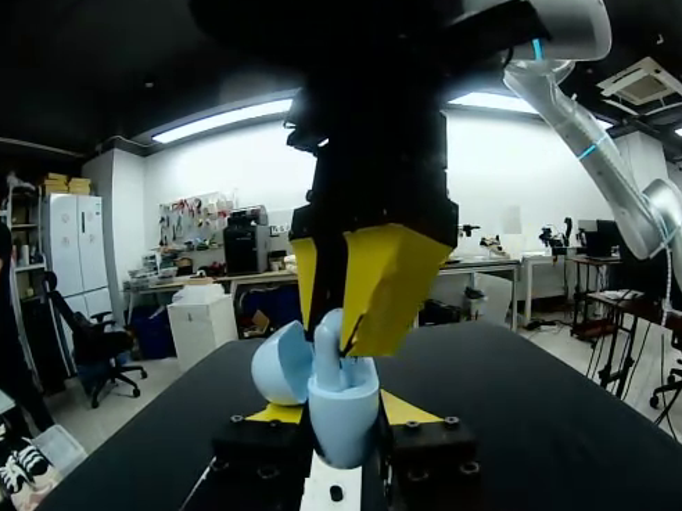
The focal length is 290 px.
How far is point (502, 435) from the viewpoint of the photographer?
24.2 centimetres

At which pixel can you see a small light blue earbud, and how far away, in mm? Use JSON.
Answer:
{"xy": [326, 337], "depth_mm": 96}

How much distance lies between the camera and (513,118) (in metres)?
2.918

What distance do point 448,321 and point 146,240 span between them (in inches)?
151.14

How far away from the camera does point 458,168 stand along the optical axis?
2979 millimetres

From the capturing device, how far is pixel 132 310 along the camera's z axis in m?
2.827

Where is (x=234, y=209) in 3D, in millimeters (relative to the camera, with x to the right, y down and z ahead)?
(-1208, -539, 3174)

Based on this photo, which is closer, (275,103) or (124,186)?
(275,103)

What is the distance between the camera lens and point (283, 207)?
3156mm

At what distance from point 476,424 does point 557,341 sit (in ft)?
8.558

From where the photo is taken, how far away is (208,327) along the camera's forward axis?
6.558ft

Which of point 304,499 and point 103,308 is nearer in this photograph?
point 304,499

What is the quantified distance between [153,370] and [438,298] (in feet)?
9.880

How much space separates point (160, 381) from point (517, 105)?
4.684 meters

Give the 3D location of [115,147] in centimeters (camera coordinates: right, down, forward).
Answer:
(-284.8, -145.8, 271.6)

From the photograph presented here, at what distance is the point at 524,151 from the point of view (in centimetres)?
289.6

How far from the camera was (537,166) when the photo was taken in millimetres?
2874

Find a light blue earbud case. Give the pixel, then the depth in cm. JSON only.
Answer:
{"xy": [343, 423], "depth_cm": 8.4}

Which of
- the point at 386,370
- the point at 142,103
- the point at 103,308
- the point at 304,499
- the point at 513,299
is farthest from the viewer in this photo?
the point at 142,103
